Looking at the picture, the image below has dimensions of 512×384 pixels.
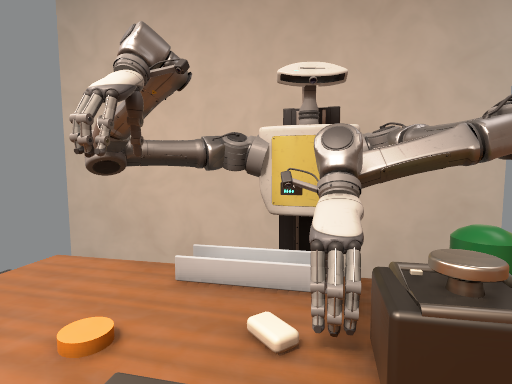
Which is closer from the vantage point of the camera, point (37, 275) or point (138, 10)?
point (37, 275)

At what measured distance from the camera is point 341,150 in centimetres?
47.4

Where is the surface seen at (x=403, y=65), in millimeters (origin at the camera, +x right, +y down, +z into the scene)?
(1195, -1025, 2551)

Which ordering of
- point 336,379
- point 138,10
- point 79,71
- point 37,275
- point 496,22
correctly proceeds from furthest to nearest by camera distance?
point 79,71 → point 138,10 → point 496,22 → point 37,275 → point 336,379

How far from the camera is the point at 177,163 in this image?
941mm

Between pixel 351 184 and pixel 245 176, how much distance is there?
2.503 meters

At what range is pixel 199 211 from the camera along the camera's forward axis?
3081 millimetres

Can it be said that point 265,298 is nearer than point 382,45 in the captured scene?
Yes

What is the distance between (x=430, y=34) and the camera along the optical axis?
248.7cm

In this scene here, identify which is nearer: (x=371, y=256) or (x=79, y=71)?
(x=371, y=256)

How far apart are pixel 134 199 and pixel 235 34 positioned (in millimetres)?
1878

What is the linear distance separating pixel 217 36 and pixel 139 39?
256.0 centimetres

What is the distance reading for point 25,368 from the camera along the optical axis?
351 mm

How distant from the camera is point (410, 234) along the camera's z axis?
2660mm

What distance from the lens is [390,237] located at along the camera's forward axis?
2699 millimetres

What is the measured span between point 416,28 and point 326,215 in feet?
8.990

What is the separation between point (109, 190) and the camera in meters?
3.292

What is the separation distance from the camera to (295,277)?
55.2cm

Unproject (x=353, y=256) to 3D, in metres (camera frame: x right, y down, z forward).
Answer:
(0.117, 0.077, 0.377)

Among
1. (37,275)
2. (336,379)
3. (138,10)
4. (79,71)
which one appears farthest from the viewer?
(79,71)

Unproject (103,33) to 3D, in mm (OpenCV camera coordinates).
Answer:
(-1519, -1579, 3137)

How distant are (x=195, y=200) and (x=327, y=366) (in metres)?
2.812

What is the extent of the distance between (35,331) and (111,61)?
3305 mm
